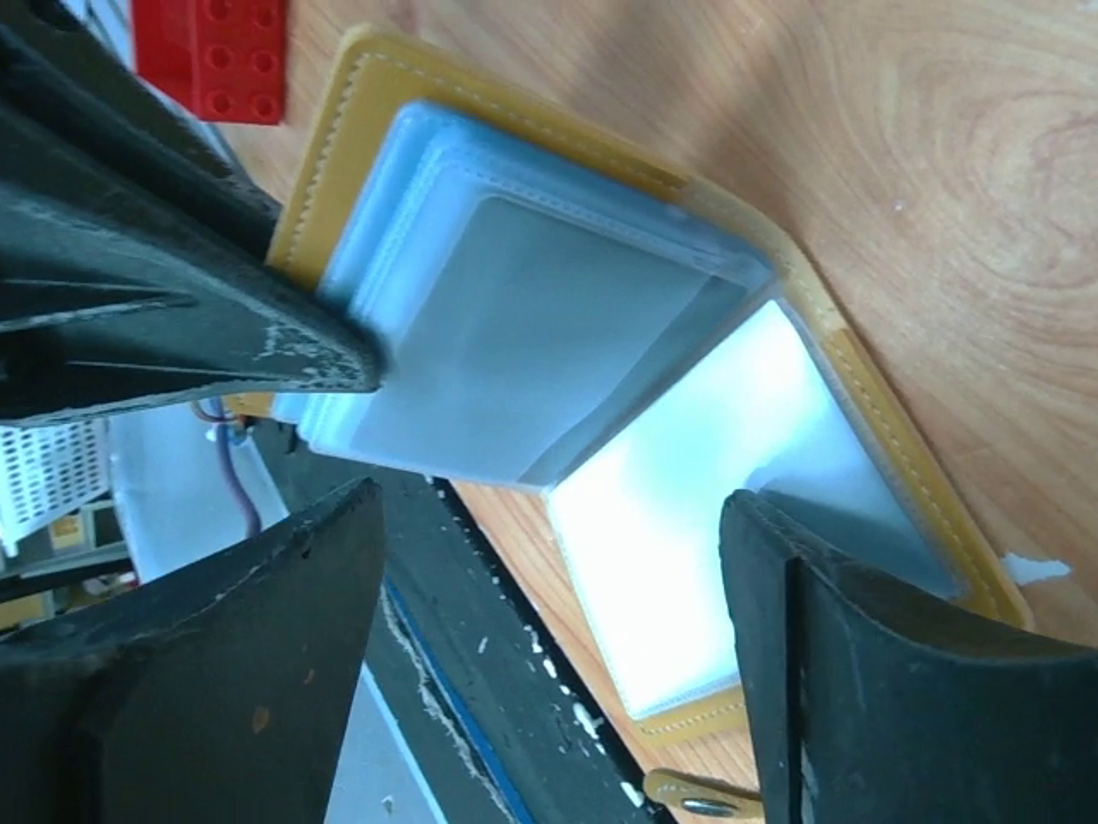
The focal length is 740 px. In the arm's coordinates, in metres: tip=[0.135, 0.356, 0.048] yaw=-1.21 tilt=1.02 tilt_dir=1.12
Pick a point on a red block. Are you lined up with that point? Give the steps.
Red block: at (206, 42)
Going straight down, the gripper lands at: (649, 469)
Error right in the image ≈ -0.197 m
Error up in the image ≈ 0.126 m
Image right, in the arm's axes = (cos(yaw), sin(yaw)) = (cos(-1.21), sin(-1.21)) = (0.353, -0.936)
Image up, in the arm's axes = (-sin(yaw), cos(yaw)) = (0.936, 0.353)
Move = error right * image right + error up * image up = -0.197 * (0.353, -0.936) + 0.126 * (0.936, 0.353) = (0.048, 0.229) m
Goal = tip + move = (0.135, 0.356) + (0.048, 0.229) = (0.183, 0.585) m
Distance to move = sqrt(0.048^2 + 0.229^2) = 0.234 m
Lined up (within 0.02 m)? 0.234 >= 0.02, so no
